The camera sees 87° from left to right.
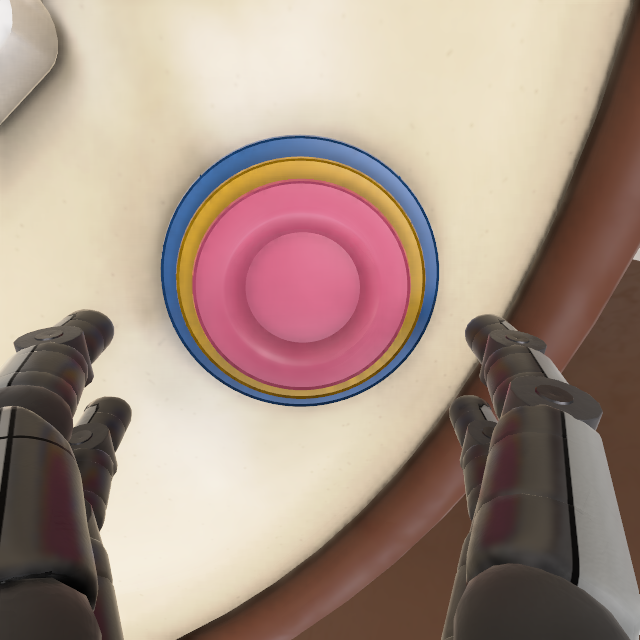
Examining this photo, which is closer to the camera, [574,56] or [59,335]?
[59,335]

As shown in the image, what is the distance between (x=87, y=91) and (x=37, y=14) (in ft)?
0.077

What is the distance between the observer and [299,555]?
23.5cm

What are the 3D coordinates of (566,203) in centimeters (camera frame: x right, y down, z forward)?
(11.7, -5.5, 15.9)

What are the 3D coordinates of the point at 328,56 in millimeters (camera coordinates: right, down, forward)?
(3, -104, 132)

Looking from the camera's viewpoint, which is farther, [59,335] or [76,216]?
[76,216]

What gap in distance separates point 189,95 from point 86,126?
44 mm

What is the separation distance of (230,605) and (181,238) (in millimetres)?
270

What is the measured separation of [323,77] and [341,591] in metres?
0.286

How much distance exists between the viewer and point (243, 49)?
13.0 cm

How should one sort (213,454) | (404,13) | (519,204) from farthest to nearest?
(213,454)
(519,204)
(404,13)

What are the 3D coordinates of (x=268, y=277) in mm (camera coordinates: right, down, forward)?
(-23, -19, 147)

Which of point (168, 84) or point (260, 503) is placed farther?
point (260, 503)

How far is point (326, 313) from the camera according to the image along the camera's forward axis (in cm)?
15.5

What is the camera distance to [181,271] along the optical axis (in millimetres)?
140

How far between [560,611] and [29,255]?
8.09 inches

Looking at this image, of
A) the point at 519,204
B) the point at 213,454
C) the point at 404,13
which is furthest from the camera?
the point at 213,454

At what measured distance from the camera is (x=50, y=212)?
0.482 feet

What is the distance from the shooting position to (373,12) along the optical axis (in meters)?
0.128

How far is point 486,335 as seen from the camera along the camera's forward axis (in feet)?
0.377

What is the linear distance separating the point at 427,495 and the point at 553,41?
0.736 feet

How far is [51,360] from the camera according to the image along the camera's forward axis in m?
0.084

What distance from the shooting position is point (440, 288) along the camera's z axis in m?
0.170
